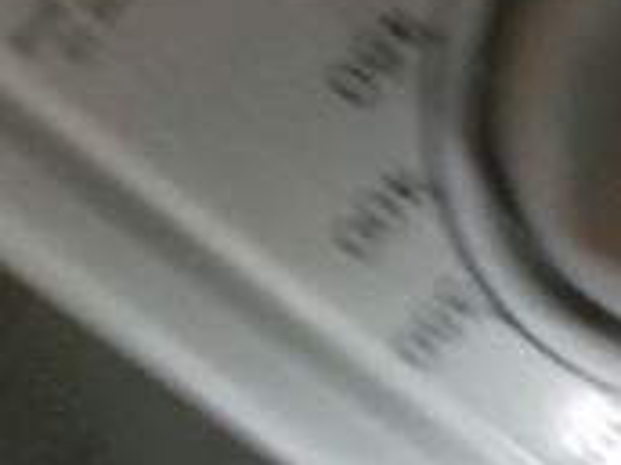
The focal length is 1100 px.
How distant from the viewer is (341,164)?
0.068 metres

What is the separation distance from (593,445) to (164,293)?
0.097ft

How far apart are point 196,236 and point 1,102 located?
0.046 feet

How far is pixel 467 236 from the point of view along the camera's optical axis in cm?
6.8

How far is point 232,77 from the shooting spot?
6.7 cm

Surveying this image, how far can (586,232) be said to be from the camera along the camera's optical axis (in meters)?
0.062

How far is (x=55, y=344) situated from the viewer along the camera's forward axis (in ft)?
1.411

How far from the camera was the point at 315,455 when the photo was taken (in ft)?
0.234

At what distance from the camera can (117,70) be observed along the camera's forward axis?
6.7 cm

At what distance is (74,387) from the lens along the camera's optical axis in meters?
0.430

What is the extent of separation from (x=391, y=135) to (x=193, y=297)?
16 mm

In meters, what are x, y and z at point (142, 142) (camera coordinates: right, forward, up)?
(-0.010, 0.068, 0.005)

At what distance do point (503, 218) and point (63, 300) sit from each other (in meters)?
0.028

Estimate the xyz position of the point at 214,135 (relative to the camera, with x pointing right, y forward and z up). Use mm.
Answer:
(-6, 67, 6)

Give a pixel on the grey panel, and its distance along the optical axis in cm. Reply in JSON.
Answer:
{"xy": [146, 81], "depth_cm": 6.7}
